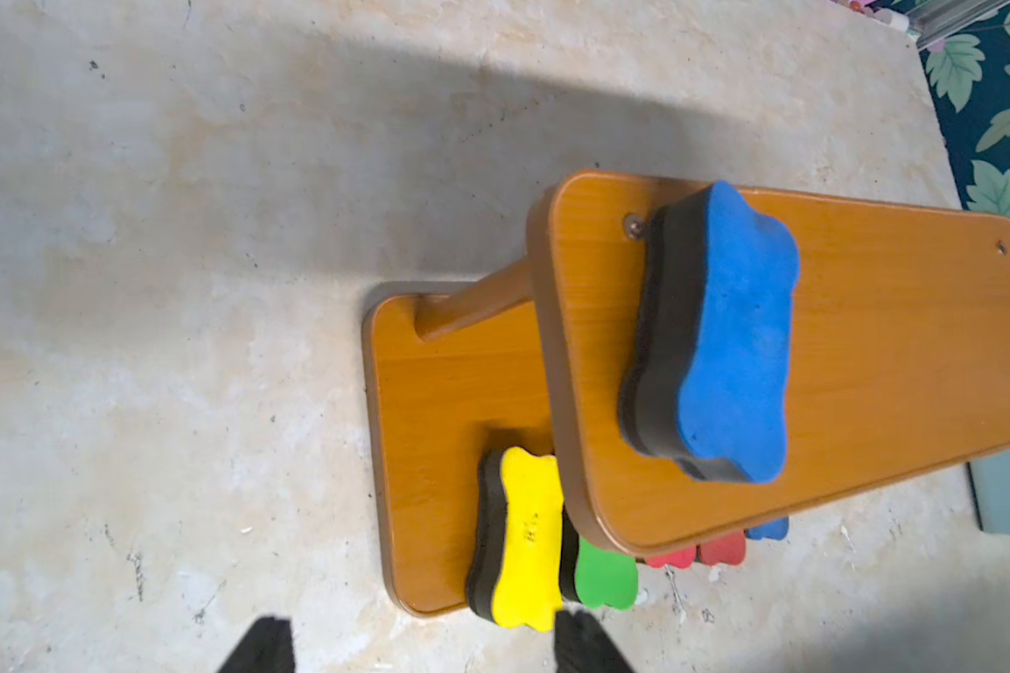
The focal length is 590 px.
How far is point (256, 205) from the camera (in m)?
0.272
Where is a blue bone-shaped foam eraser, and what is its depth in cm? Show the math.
Pixel: (703, 396)
Opposite edges: (637, 326), (790, 336)
Apparent size = sqrt((790 - 637)^2 + (336 - 326)^2) = 153 px
True size: about 3.9 cm
Distance from the camera = focal length * true size / apparent size = 590 * 3.9 / 153 = 15.0 cm
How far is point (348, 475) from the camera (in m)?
0.264
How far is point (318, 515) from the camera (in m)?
0.254
